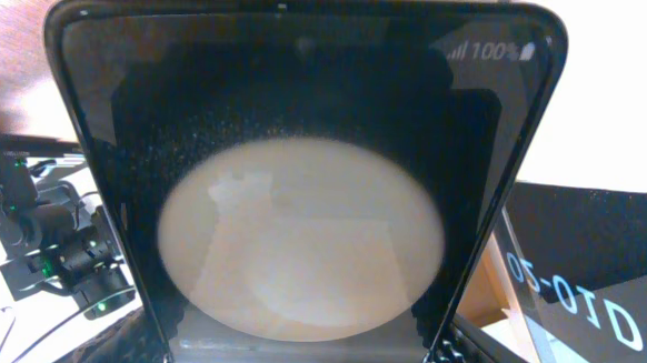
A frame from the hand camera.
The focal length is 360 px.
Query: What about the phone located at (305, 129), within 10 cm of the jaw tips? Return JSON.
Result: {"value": true}
